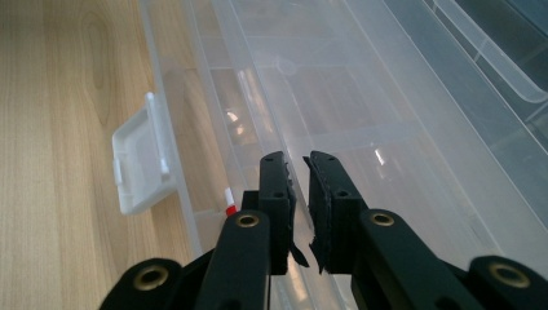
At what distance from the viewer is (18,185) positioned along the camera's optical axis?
22.3cm

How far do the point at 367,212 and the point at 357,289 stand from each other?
2.1 cm

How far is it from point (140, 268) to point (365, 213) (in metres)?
0.054

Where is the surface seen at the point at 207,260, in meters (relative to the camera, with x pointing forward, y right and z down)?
(0.069, -0.016, 0.026)

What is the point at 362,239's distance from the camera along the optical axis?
0.222 feet

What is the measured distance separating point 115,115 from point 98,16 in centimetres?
15.6

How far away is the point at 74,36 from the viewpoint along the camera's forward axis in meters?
0.315

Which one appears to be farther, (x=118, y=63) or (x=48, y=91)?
(x=118, y=63)

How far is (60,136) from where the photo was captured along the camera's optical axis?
253 mm

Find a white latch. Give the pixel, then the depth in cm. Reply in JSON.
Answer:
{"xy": [142, 160], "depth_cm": 19.6}

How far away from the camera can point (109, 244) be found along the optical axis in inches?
8.69

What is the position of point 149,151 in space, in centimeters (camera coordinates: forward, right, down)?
(19.1, -8.5, -0.3)

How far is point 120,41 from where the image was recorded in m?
0.330

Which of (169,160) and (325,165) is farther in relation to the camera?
(169,160)

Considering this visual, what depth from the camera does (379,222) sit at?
2.68 inches

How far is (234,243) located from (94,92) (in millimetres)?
297

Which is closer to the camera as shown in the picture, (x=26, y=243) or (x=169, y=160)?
(x=169, y=160)

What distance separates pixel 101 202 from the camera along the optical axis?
0.235 m
